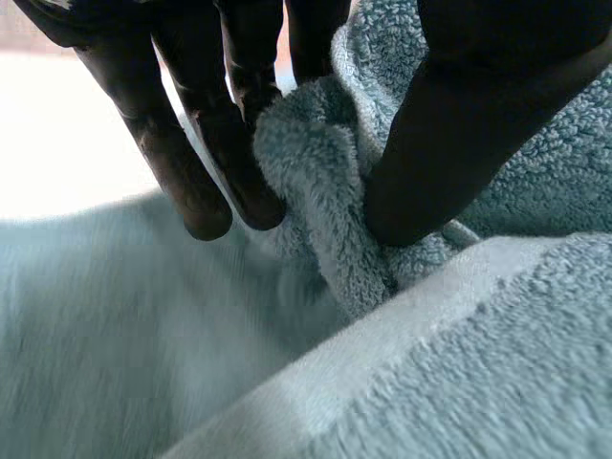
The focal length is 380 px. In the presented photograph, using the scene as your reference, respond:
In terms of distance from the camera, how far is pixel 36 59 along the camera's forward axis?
20.95 inches
